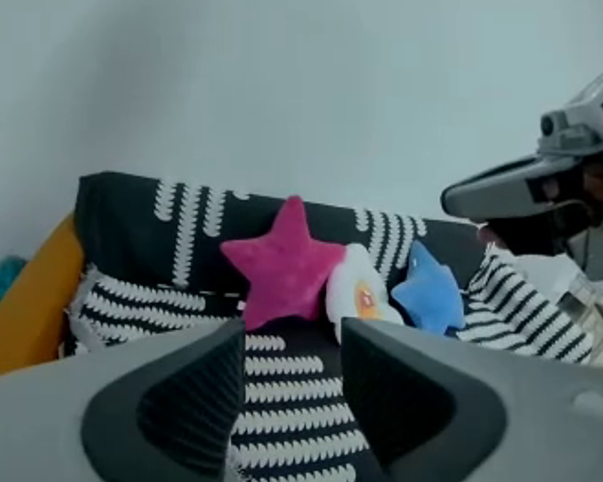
What's the as-the-crow-flies distance from pixel (x=517, y=107) to pixel (x=301, y=268) (m)?
1.06 meters
distance camera pixel (x=418, y=180)
Measure in m.
0.92 meters
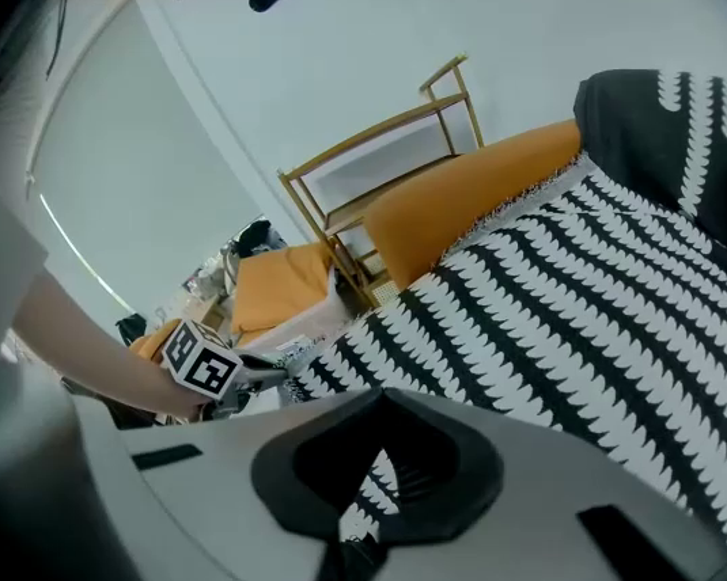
What's the as-the-crow-flies distance from pixel (x=280, y=211) to pixel (x=363, y=202) (m)?
0.48 meters
distance camera pixel (x=238, y=209)
Measure in m.
1.11 meters
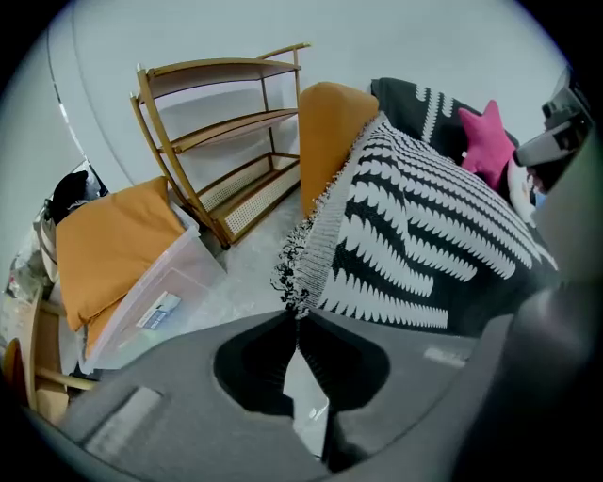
What's the as-the-crow-flies distance from pixel (x=257, y=223) to pixel (x=265, y=214) (m)?
0.07 meters
distance camera pixel (x=273, y=305)
Measure in m.
0.49 meters
